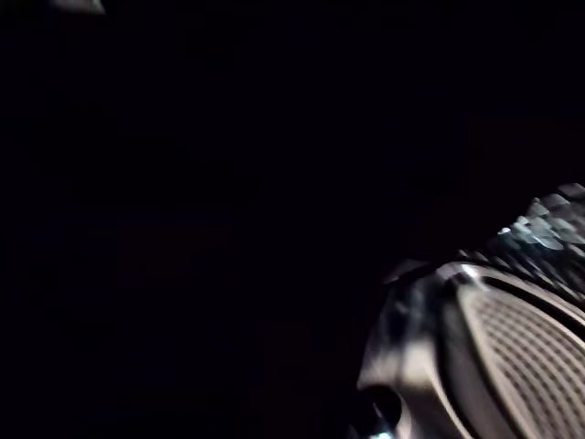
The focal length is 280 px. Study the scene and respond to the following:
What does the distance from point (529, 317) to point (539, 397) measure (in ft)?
0.050

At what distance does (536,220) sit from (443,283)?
0.077 ft

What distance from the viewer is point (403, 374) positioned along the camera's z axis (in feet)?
0.210

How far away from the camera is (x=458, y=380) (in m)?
0.060

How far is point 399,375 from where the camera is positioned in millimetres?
64

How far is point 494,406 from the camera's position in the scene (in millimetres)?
56

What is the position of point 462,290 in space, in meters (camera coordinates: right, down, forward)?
(0.038, 0.013, 0.066)

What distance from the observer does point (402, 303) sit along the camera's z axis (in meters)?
0.068

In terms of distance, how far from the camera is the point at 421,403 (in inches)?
2.39

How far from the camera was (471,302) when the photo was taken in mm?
65

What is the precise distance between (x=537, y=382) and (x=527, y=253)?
2.6 centimetres

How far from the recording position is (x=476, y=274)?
66 mm

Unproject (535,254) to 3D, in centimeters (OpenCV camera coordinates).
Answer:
(5.0, 0.4, 6.1)

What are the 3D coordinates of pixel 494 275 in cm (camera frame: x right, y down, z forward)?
(4.4, 0.9, 6.5)

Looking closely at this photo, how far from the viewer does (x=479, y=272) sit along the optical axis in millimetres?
66

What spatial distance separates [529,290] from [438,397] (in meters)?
0.030
